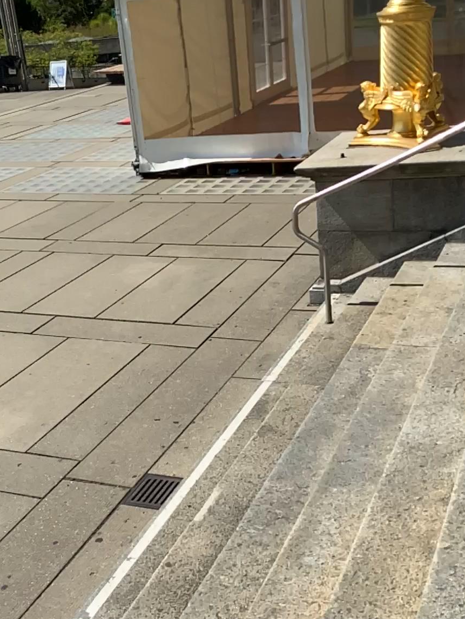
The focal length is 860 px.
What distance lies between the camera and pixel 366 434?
385cm

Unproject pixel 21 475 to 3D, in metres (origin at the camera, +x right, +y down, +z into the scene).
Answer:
(-1.22, 0.96, 4.93)

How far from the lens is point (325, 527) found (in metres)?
3.22

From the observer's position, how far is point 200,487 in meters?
4.25

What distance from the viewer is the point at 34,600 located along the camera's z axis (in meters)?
3.79

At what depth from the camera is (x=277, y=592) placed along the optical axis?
2.95m

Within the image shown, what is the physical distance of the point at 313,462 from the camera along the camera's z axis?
12.6 ft

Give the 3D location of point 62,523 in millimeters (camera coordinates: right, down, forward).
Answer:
(-877, 1109, 4387)

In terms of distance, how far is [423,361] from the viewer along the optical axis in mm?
4355

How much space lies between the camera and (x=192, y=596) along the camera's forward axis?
10.6ft

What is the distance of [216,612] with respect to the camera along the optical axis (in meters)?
3.03
